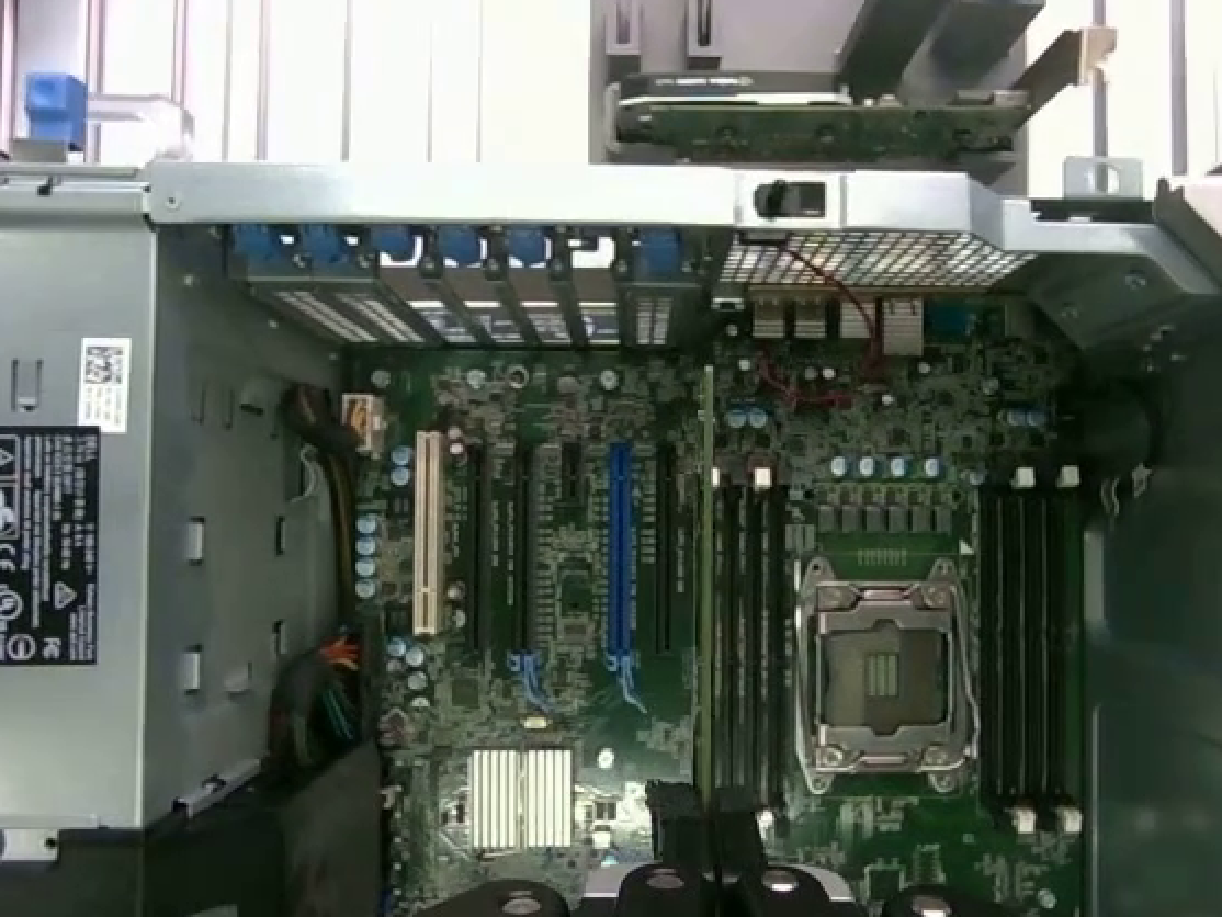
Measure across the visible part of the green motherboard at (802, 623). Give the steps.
Actual span ≈ 30.2 cm
Endpoints: (388, 637), (1072, 615)
Span in the image = √((1072 − 388)² + (637 − 615)²) = 684 px
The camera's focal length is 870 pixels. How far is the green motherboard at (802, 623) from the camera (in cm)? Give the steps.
Distance = focal length × actual span ÷ span in the image = 870 × 30.2 ÷ 684 = 38.4 cm
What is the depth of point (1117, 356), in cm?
34.7
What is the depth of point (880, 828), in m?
0.379
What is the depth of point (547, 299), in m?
0.299
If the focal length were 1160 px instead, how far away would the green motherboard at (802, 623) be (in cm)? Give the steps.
Distance = focal length × actual span ÷ span in the image = 1160 × 30.2 ÷ 684 = 51.2 cm
